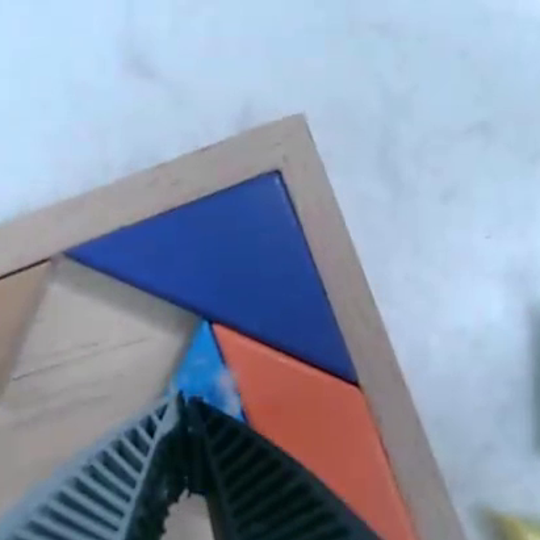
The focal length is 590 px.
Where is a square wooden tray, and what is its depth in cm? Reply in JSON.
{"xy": [340, 254], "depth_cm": 12.7}
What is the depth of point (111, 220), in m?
0.124
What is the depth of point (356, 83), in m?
0.137
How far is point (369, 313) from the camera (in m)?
0.127
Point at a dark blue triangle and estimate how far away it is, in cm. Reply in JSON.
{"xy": [221, 256], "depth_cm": 12.4}
